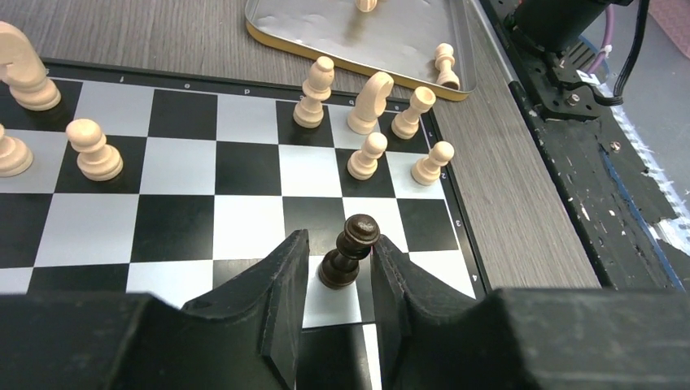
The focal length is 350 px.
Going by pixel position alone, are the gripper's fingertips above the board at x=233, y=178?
No.

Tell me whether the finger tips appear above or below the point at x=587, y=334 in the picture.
Above.

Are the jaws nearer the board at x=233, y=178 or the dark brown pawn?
The dark brown pawn.

